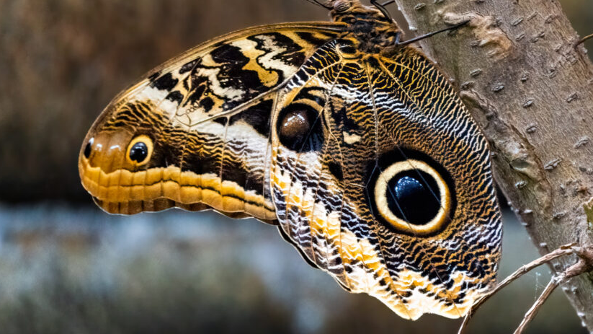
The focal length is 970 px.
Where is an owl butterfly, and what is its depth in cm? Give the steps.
Position in the image: (315, 153)
Endpoints: (120, 94), (498, 212)
Apparent span = sqrt((498 - 120)^2 + (212 - 94)^2) = 396 px
Real span: about 7.8 cm
Distance = focal length * real span / apparent span = 970 * 7.8 / 396 = 19.1 cm
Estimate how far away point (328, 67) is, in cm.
19.5
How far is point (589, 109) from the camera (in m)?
0.16
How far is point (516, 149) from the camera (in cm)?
16.2
